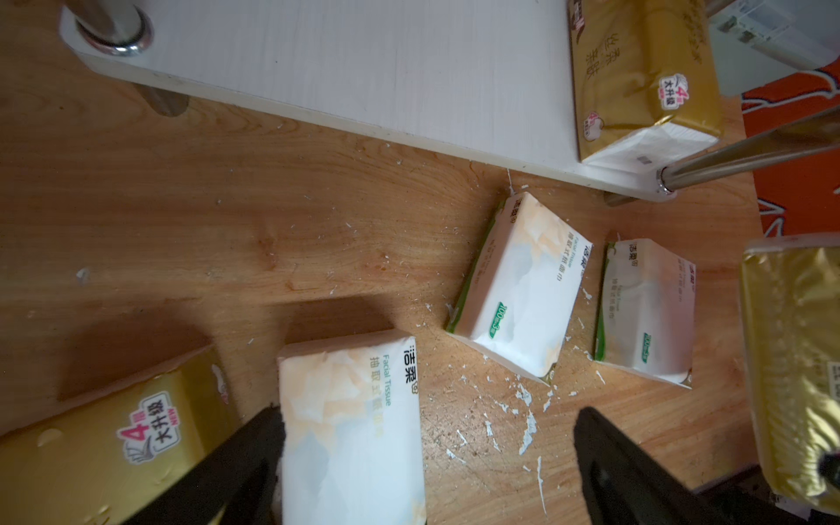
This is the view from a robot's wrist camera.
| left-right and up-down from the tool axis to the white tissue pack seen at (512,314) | Right by 7 centimeters / down by 6 centimeters. |
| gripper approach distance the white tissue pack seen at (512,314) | 13 centimeters. |
